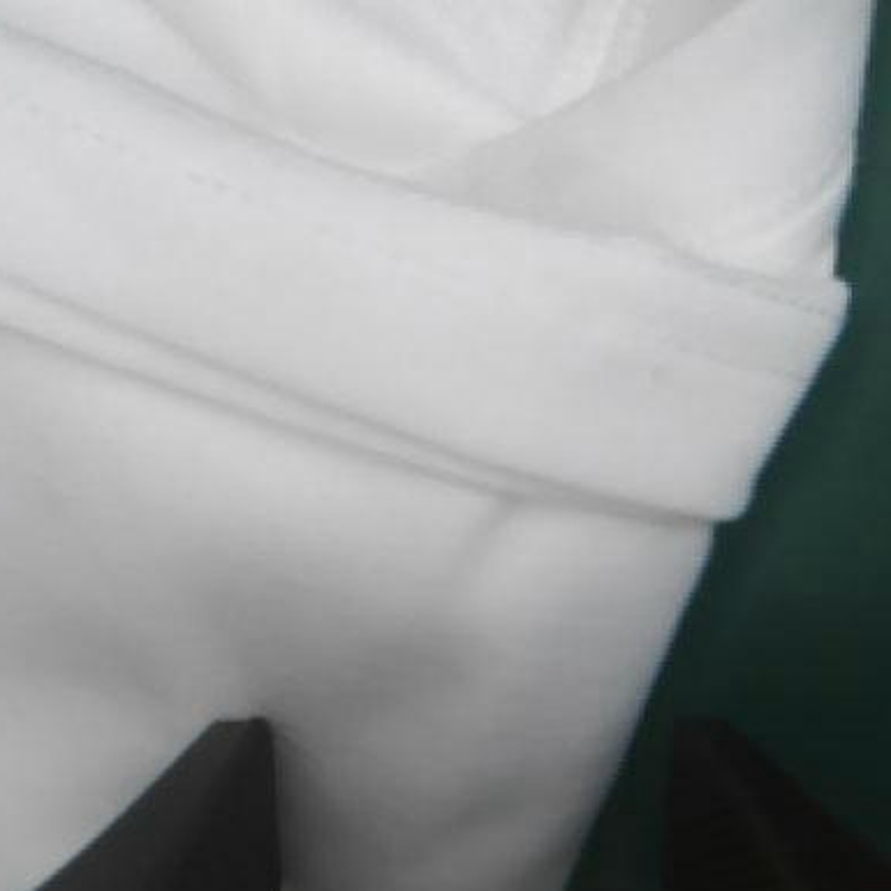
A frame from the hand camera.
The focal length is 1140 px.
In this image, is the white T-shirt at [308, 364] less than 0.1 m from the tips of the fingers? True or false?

true

